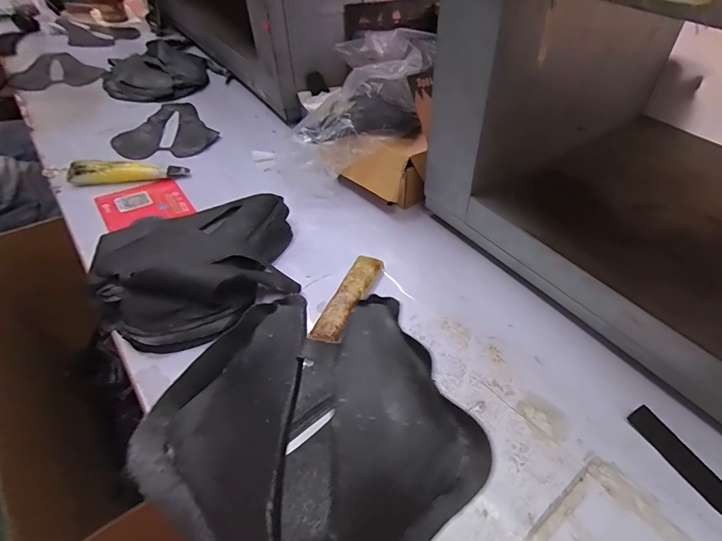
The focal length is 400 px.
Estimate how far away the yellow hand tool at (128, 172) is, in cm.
66.3
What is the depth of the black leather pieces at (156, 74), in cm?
89.8
